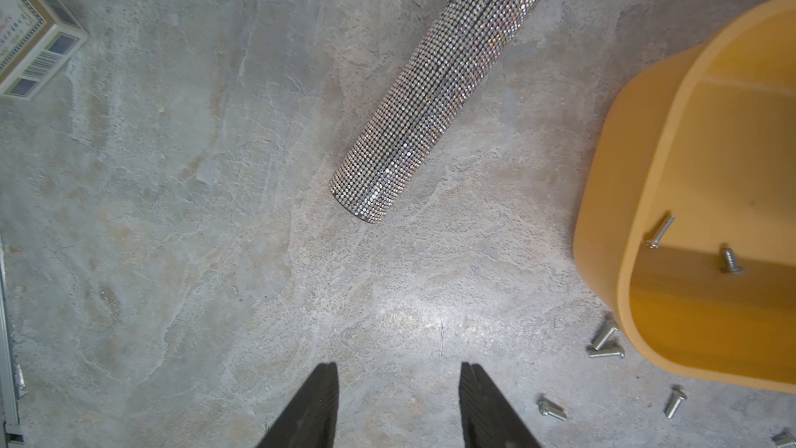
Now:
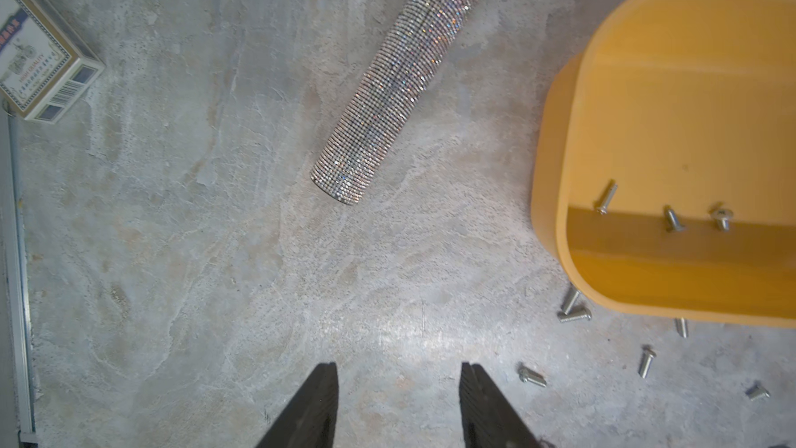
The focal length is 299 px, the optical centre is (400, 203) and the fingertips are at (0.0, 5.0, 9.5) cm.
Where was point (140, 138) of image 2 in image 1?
[131, 123]
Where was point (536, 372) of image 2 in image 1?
[557, 404]
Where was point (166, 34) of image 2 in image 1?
[161, 1]
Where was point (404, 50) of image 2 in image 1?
[454, 49]
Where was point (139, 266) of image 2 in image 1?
[131, 266]
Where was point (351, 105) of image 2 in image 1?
[383, 109]
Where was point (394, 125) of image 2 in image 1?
[433, 137]
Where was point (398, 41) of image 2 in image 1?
[448, 36]
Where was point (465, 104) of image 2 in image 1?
[511, 112]
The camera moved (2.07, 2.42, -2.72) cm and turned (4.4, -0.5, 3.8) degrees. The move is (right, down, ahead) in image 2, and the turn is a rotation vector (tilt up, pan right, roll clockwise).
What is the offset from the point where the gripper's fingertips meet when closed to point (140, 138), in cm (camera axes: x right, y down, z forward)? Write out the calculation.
In image 1: (131, 123)
Lens distortion: small
With the camera's turn undone = (131, 123) rotated by (-4.4, 0.5, -3.8) degrees = (136, 165)
Parallax in y = 165 - 138 = 27 px
Pixels from centre = 165 - 203 = -38 px
Depth = (focal length * move down - pixels from centre * move ahead) / parallax = (299 * 2.42 - (-38) * (-2.72)) / 27 = (723.58 - 103.36) / 27 = 620.22 / 27 = 23.0 cm
Right of the camera ~ -20.0 cm
Down from the camera ~ -4.8 cm
Offset = (right, down, depth) - fingertips = (-20.0, -4.8, 23.0) - (0.0, 5.0, 9.5) = (-20.0, -9.8, 13.5) cm
Would the fingertips close on that exact spot? no
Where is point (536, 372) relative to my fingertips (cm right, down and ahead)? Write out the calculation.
In image 1: (557, 404)
Lens distortion: small
With the camera's turn undone = (557, 404) rotated by (-4.4, 0.5, -3.8) degrees = (584, 428)
Parallax in y = 428 - 372 = 56 px
Pixels from centre = 428 - 203 = 225 px
Depth = (focal length * move down - pixels from centre * move ahead) / parallax = (299 * 2.42 - 225 * (-2.72)) / 56 = (723.58 - (-612)) / 56 = 1335.58 / 56 = 23.8 cm
Right of the camera ~ 10.9 cm
Down from the camera ~ 12.5 cm
Offset = (right, down, depth) - fingertips = (10.9, 12.5, 23.8) - (0.0, 5.0, 9.5) = (10.9, 7.5, 14.3) cm
Would the fingertips close on that exact spot? no
